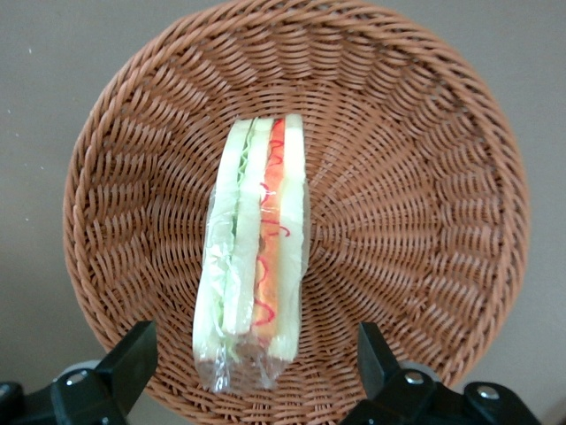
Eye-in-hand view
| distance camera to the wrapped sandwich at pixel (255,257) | 166 mm |
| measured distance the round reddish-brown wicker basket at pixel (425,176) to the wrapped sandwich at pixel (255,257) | 154 mm |
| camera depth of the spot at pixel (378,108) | 245 mm |
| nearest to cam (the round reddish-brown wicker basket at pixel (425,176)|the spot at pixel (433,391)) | the spot at pixel (433,391) |
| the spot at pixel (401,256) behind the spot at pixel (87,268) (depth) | 36 mm |
